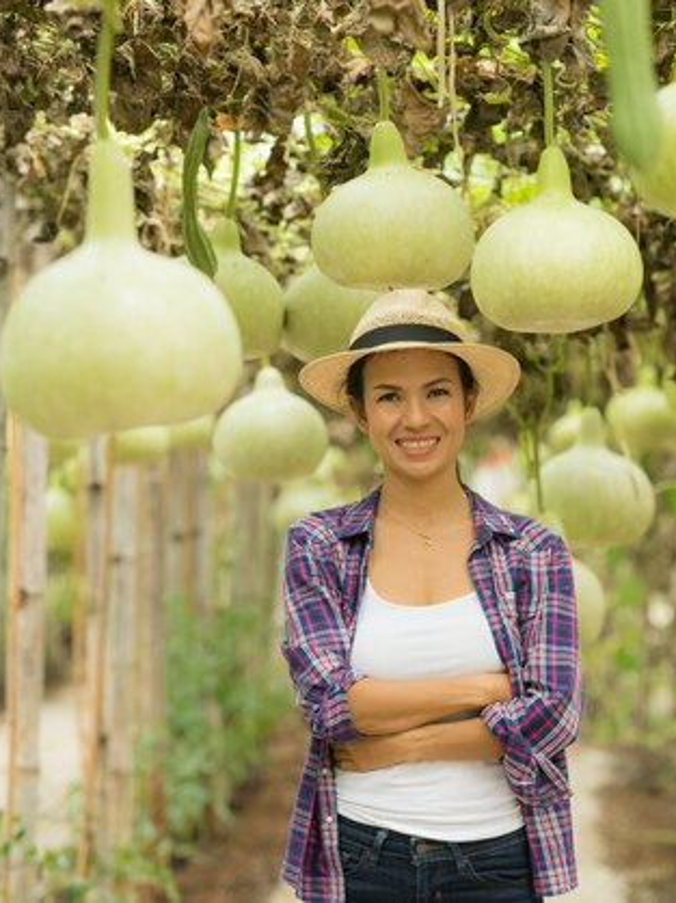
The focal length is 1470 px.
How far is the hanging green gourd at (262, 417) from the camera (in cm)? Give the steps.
Opposite edges: (305, 399), (235, 477)
Real size ~ 18.7 cm
Apparent size = sqrt((305 - 235)**2 + (477 - 399)**2) = 105 px
Depth = focal length * real size / apparent size = 1470 * 18.7 / 105 = 261.8 cm
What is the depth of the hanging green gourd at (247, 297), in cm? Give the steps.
Opposite edges: (221, 218), (274, 351)
Real size ~ 18.5 cm
Apparent size = sqrt((274 - 221)**2 + (351 - 218)**2) = 143 px
Depth = focal length * real size / apparent size = 1470 * 18.5 / 143 = 190.2 cm
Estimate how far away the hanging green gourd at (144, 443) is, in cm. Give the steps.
Opposite edges: (111, 449), (170, 442)
Real size ~ 14.9 cm
Apparent size = sqrt((170 - 111)**2 + (449 - 442)**2) = 59 px
Depth = focal length * real size / apparent size = 1470 * 14.9 / 59 = 371.2 cm
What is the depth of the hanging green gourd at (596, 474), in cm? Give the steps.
Opposite edges: (563, 450), (636, 542)
Real size ~ 21.9 cm
Apparent size = sqrt((636 - 563)**2 + (542 - 450)**2) = 117 px
Depth = focal length * real size / apparent size = 1470 * 21.9 / 117 = 275.2 cm
